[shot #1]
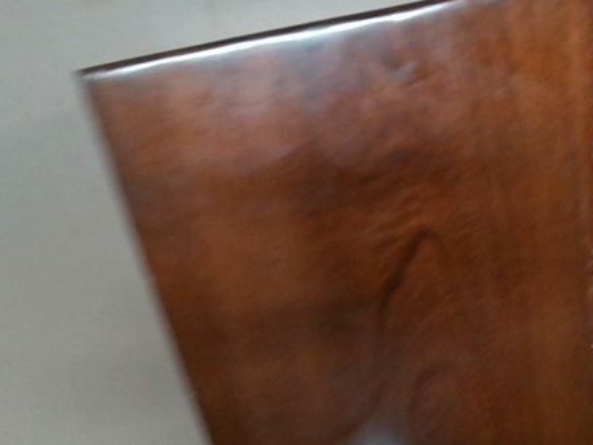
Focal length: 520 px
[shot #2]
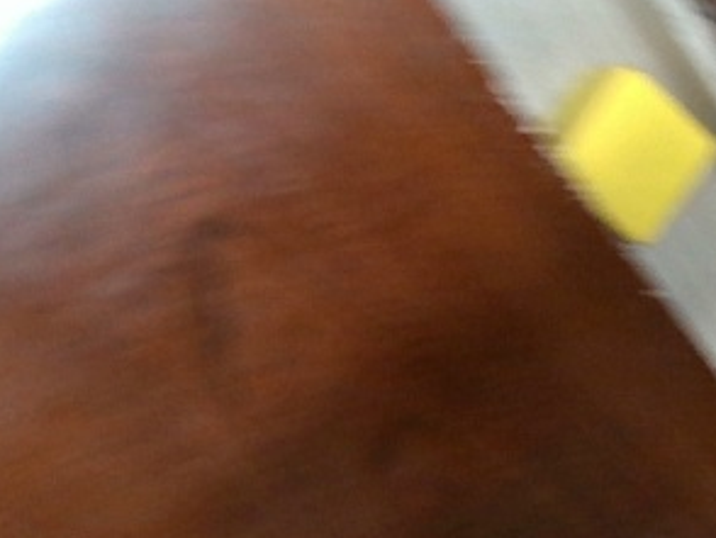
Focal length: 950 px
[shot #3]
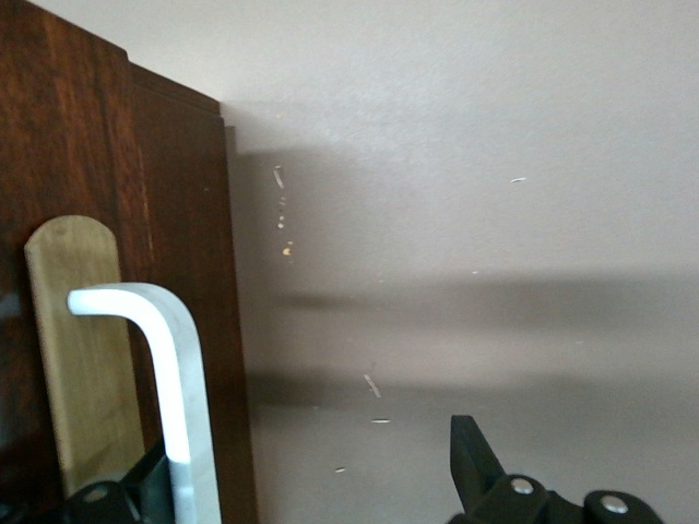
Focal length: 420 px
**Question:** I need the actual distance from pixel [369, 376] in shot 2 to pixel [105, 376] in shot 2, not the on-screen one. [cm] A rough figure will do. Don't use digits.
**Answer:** eight centimetres

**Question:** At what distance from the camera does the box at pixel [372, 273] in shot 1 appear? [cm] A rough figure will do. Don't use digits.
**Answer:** twenty-nine centimetres

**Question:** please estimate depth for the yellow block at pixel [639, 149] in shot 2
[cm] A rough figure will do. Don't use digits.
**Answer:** thirty-six centimetres

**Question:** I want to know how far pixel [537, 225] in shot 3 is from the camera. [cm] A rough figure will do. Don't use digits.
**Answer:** twenty-three centimetres

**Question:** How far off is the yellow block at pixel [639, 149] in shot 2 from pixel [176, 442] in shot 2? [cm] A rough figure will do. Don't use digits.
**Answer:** twenty centimetres

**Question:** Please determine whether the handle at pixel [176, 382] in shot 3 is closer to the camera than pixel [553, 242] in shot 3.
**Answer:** yes

